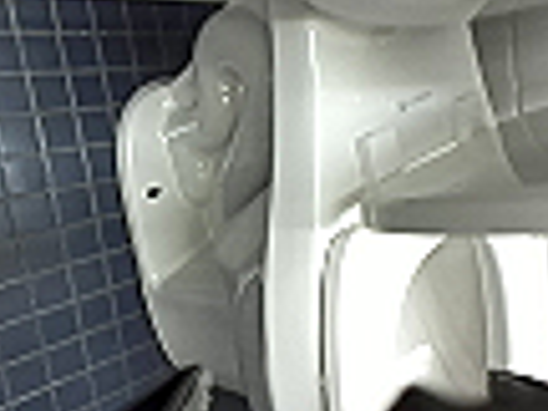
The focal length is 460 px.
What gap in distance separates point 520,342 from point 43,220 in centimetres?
61.0

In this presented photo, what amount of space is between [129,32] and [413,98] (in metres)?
0.475

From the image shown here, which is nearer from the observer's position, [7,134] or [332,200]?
[332,200]

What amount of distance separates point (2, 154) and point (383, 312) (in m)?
0.505

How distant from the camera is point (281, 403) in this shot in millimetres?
355

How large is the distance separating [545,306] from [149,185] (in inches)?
21.75

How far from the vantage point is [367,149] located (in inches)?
14.27

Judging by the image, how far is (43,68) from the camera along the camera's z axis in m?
0.606

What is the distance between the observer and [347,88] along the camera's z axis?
1.169ft

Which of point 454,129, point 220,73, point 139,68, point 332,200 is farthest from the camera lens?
point 139,68

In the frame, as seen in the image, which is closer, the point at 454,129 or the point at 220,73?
the point at 454,129

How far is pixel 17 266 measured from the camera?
583 millimetres

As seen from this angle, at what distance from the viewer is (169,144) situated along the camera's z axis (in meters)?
0.696

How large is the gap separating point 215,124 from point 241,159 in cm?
7.6

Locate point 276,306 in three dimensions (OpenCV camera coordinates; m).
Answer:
(0.002, 0.078, 0.347)

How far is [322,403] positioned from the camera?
1.132ft

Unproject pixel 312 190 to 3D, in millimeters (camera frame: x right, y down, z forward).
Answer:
(28, -11, 336)

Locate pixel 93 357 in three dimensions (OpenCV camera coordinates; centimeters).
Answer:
(-26.2, 22.2, 64.7)

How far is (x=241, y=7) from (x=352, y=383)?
0.409 m

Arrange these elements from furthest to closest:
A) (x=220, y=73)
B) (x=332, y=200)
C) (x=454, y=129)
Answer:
(x=220, y=73) → (x=454, y=129) → (x=332, y=200)

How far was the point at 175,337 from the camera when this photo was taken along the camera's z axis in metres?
0.689

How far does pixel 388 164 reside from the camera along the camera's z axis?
1.243 feet

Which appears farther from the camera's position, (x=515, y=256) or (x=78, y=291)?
(x=78, y=291)
